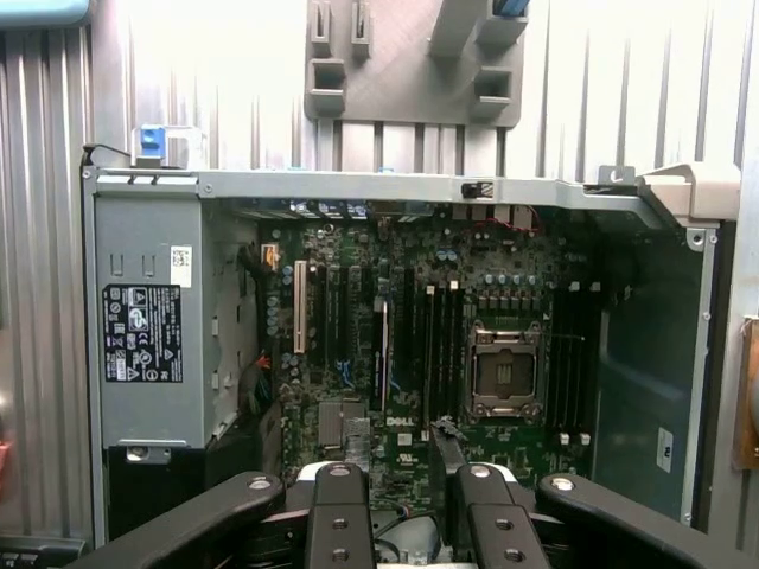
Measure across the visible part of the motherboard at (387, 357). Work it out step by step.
True size ≈ 31.7 cm
Opposite edges: (261, 357), (593, 357)
Size in the image = 593 - 261 = 332 px
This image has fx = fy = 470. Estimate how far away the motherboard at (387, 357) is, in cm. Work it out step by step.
Depth = focal length · true size / size in the image = 470 · 31.7 / 332 = 44.9 cm
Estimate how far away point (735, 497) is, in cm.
49.4
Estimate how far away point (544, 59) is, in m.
0.450
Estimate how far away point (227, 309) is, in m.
0.355
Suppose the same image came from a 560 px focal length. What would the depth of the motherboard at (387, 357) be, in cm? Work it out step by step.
Depth = focal length · true size / size in the image = 560 · 31.7 / 332 = 53.5 cm
